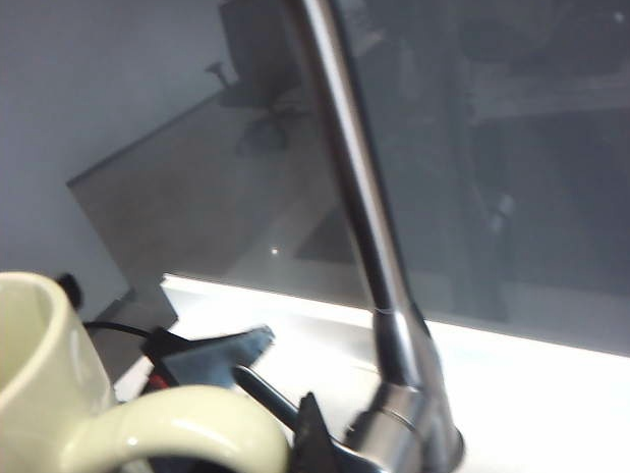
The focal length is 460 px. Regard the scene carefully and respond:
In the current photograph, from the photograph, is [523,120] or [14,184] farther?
[14,184]

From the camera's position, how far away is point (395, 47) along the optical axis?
0.25m

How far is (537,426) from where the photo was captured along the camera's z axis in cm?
32.6

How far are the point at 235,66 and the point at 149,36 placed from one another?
2.97 inches

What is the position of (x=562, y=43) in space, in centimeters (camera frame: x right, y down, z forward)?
(11.5, -9.0, 21.3)

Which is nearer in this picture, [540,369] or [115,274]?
[540,369]

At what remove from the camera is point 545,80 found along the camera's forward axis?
0.23 m

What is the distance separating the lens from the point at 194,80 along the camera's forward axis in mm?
339

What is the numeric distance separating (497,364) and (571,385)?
0.05m

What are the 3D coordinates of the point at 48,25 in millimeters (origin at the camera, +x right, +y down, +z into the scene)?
(-219, -172, 383)

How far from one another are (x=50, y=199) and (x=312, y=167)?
1.252 feet

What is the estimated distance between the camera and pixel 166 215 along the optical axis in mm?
461

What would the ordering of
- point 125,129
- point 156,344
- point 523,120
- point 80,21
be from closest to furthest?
point 523,120, point 156,344, point 80,21, point 125,129

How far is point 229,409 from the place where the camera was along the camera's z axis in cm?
8.1

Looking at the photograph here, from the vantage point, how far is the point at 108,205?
50.1 cm

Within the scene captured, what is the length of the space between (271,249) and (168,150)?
0.402 feet

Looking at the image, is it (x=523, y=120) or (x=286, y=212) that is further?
(x=286, y=212)

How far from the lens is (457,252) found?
31.5 cm

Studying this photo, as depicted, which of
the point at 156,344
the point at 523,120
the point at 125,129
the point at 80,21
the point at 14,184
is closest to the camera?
the point at 523,120

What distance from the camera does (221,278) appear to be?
483 mm

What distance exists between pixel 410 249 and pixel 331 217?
6.5cm

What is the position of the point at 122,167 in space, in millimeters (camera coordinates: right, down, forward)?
(-184, -66, 449)

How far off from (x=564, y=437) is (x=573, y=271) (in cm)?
12.1
